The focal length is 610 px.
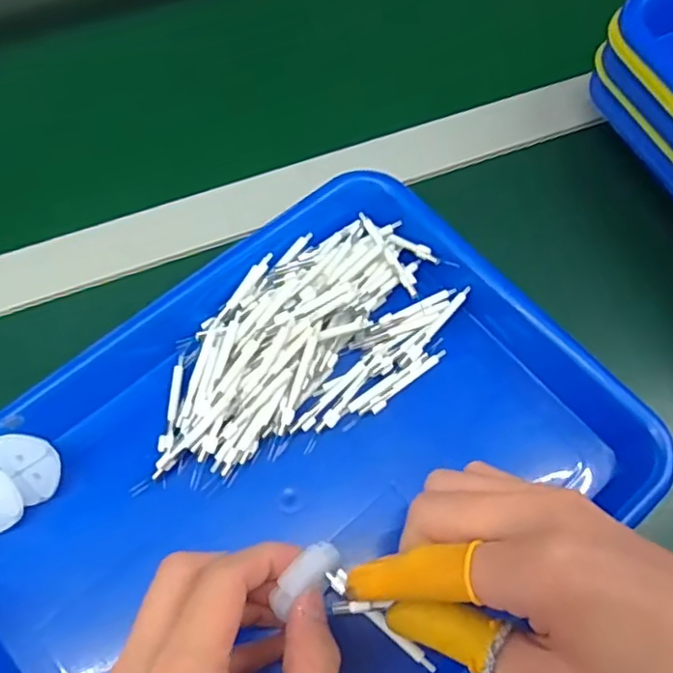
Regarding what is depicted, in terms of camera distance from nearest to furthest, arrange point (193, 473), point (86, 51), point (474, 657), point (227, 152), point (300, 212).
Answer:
point (474, 657) < point (193, 473) < point (300, 212) < point (86, 51) < point (227, 152)

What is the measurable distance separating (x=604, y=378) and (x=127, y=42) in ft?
2.324

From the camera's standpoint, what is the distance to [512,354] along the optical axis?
0.342m

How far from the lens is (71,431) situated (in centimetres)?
31.5

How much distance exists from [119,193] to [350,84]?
33.7cm

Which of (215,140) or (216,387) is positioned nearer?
(216,387)

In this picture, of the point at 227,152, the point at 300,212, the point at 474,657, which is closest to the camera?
the point at 474,657

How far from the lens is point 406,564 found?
212mm

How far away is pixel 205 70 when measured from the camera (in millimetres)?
801

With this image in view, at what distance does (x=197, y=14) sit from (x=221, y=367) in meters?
0.608

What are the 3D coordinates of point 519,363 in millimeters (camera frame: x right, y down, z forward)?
(103, 16, 341)

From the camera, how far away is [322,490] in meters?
0.311

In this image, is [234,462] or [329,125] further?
[329,125]

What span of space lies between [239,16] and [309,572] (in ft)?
2.366

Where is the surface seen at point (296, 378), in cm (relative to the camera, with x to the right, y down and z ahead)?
(-2.0, 2.3, 31.7)

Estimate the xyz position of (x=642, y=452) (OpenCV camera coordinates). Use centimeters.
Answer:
(15.7, 6.0, 30.4)

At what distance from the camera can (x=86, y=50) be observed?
77.0 cm

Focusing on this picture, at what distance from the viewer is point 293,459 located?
0.313 m

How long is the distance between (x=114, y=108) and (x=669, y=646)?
827mm

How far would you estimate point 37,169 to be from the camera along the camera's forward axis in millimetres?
795

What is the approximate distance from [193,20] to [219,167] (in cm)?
17.2

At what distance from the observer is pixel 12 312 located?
394 mm

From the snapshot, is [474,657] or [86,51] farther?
[86,51]
